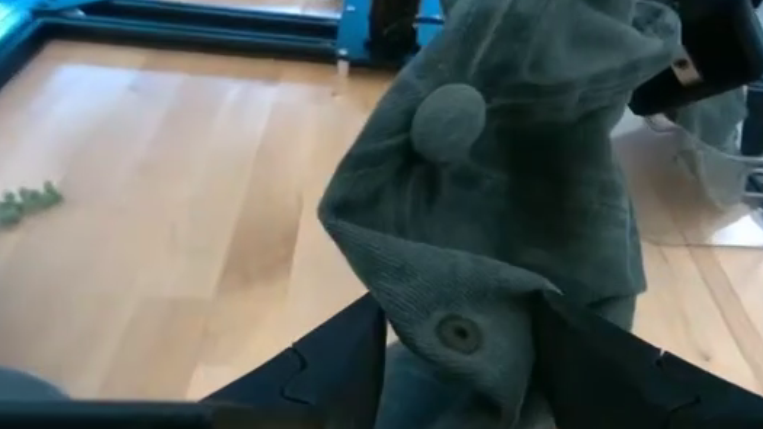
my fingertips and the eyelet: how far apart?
1.4 cm
